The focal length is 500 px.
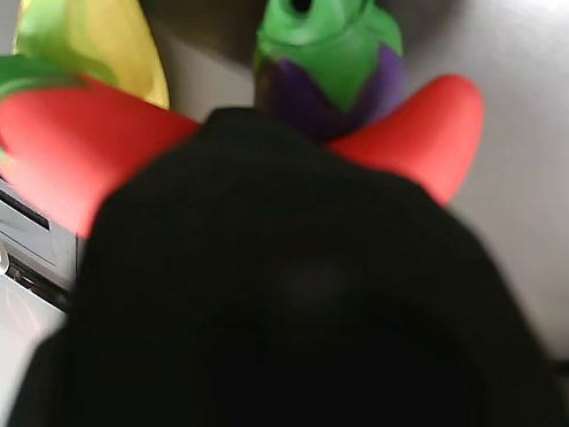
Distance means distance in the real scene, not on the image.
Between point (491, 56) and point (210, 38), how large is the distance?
83 mm

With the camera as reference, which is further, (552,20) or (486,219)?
(486,219)

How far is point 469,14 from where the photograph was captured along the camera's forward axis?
0.109 meters

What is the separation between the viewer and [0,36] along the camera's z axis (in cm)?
16.9

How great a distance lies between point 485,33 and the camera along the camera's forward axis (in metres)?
0.112

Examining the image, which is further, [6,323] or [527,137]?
[6,323]

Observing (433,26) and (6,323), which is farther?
(6,323)

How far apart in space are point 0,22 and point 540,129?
20.4 cm

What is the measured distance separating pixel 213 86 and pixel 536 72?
0.102m

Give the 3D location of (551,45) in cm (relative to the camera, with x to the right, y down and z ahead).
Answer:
(6.8, -4.3, 10.6)

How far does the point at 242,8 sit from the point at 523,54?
3.09 inches

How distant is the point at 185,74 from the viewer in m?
0.160

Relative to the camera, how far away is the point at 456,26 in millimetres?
114

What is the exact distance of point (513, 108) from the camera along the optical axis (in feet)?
0.418

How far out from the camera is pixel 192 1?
133 millimetres

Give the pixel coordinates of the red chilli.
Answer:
(79, 148)

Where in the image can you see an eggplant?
(330, 62)

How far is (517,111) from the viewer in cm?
12.8

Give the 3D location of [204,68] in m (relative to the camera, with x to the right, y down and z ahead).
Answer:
(-0.026, -0.047, 0.155)
